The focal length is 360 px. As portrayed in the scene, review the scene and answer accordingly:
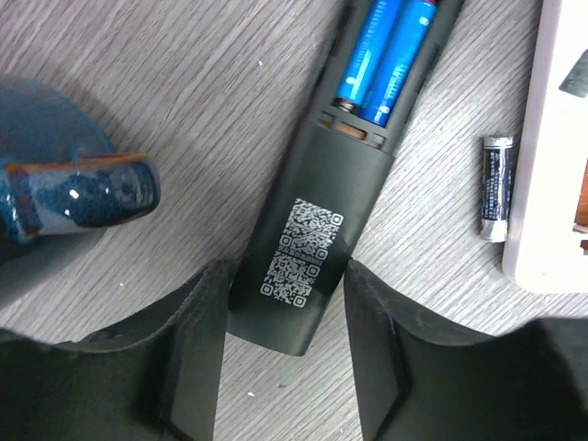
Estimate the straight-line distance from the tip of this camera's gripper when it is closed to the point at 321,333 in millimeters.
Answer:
37

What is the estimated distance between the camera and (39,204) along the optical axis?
0.07m

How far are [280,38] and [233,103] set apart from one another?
2.9cm

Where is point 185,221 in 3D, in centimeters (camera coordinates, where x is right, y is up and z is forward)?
(-4.4, 0.0, 14.6)

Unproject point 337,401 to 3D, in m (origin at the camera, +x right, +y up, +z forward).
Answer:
(0.021, -0.086, 0.173)

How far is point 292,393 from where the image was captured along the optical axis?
170mm

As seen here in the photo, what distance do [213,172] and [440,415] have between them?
112mm

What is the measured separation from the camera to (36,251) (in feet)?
0.25

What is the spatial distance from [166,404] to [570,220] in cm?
14.7

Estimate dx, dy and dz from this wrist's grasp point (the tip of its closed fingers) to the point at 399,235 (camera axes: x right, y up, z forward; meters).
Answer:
(0.047, 0.013, 0.003)

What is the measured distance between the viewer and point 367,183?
0.438 feet

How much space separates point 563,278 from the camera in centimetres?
14.1

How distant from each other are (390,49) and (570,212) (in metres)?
0.09

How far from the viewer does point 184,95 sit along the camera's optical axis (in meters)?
0.13

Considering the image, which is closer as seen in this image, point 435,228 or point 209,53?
point 209,53

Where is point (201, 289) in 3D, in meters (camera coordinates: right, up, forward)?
(-0.027, -0.020, 0.106)

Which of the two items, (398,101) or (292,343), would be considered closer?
(398,101)

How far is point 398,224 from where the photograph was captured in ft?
0.49

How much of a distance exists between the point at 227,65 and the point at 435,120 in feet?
0.27

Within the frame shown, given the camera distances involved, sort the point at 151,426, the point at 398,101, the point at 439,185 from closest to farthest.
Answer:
the point at 151,426
the point at 398,101
the point at 439,185

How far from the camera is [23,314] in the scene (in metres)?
0.15

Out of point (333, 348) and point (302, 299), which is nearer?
point (302, 299)

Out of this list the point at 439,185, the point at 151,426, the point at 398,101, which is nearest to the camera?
the point at 151,426

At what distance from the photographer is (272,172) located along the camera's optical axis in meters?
0.14

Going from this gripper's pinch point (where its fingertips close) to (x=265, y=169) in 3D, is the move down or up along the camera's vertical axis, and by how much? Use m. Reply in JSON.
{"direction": "up", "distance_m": 0.039}

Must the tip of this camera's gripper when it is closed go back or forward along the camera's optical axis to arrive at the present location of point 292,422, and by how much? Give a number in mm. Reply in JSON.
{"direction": "forward", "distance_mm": 25}

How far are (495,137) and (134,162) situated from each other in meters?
0.13
